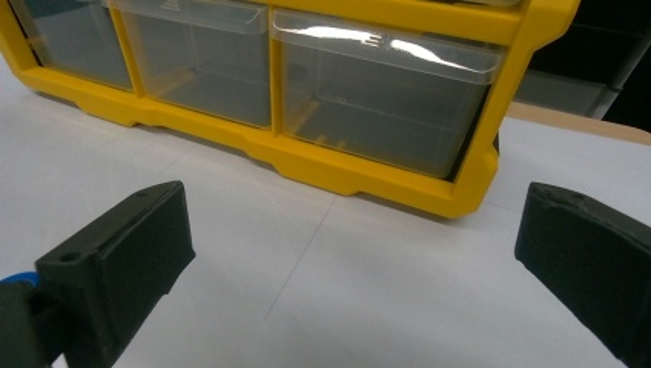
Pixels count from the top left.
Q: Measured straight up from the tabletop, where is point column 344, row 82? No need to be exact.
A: Approximately 74 mm.
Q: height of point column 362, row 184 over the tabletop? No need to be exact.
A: Approximately 16 mm.
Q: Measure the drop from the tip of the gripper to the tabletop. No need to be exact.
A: Approximately 74 mm.
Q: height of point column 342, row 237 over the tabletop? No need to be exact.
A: Approximately 0 mm.
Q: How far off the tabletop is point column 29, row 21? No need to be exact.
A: Approximately 64 mm.
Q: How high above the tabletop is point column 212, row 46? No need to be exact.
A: Approximately 77 mm.
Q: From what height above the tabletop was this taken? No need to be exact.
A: Approximately 151 mm.
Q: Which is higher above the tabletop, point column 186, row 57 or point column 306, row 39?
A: Point column 306, row 39.
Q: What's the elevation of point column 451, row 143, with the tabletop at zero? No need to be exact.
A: Approximately 53 mm.
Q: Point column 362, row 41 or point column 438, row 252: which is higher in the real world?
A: Point column 362, row 41.
